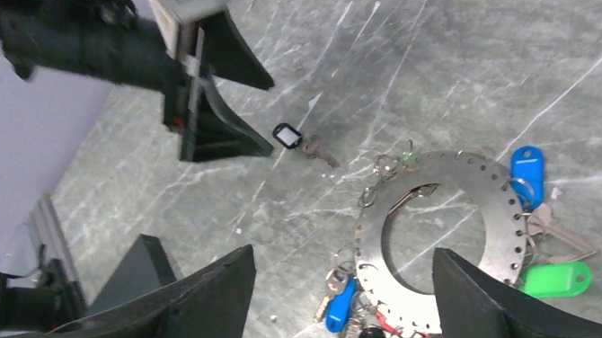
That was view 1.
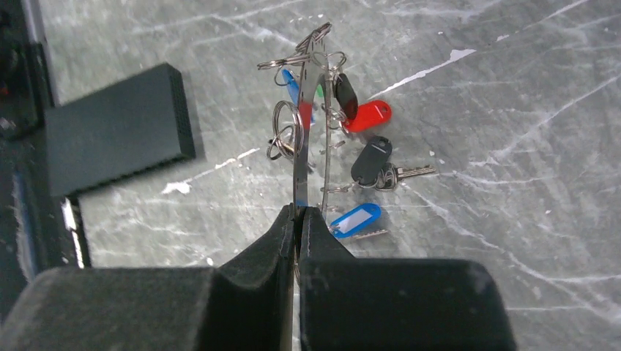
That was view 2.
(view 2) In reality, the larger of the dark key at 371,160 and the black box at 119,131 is the black box.
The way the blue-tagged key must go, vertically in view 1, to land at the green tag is down.
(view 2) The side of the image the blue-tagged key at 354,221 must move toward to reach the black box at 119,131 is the left.
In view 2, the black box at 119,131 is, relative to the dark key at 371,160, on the left.
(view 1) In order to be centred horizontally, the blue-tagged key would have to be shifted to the left.
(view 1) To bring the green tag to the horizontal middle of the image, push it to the left.
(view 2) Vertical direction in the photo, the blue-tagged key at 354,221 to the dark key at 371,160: up.
